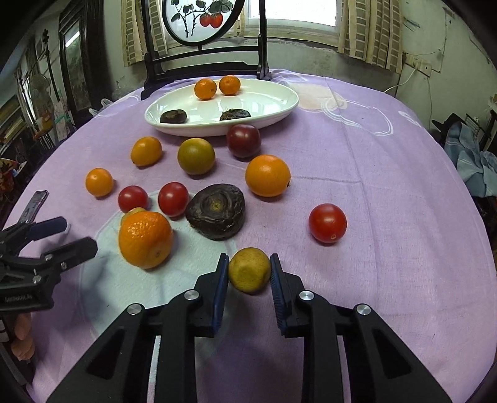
Q: So if the white plate seen at (x=268, y=101) were to go to where the small yellow fruit seen at (x=249, y=269) is, what's that move in the camera's left/right, up/down and forward/back?
(A) 3 cm to the right; 23 cm down; 20 cm back
(B) 3 cm to the left; 23 cm down; 20 cm back
(C) 3 cm to the right; 23 cm up; 20 cm back
(D) 3 cm to the left; 23 cm up; 20 cm back
A: (B) 3 cm to the left; 23 cm down; 20 cm back
Q: Hey, quick question: would the dark wrinkled fruit seen at (x=214, y=211) be narrow enough for the gripper if the fingers open to 9 cm?
(A) Yes
(B) No
A: (A) Yes
Q: Which vertical direction in the frame gets the dark wrinkled fruit seen at (x=214, y=211) over to the white plate seen at (x=268, y=101)?
(A) up
(B) down
A: (A) up
Q: What depth direction, closer to the camera or farther from it, takes the white plate seen at (x=268, y=101) to the dark wrinkled fruit seen at (x=214, y=211)?
(A) farther
(B) closer
A: (B) closer
